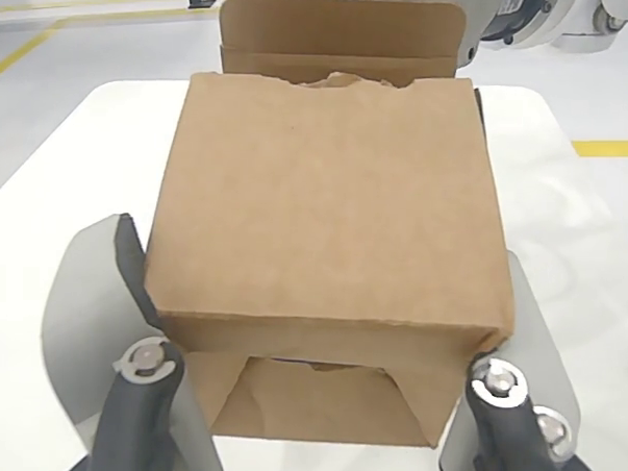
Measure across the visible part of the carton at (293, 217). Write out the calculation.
Real size ~ 7.7 cm
Endpoints: (156, 211), (500, 227)
Size in the image = sqrt((500 - 156)**2 + (227 - 211)**2) = 344 px
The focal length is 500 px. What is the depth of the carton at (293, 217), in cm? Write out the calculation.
Depth = focal length * real size / size in the image = 500 * 7.7 / 344 = 11.2 cm
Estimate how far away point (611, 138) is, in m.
1.65
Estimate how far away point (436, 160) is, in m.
0.12
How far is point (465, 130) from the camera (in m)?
0.12
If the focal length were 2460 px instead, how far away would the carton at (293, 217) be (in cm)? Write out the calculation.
Depth = focal length * real size / size in the image = 2460 * 7.7 / 344 = 55.1 cm
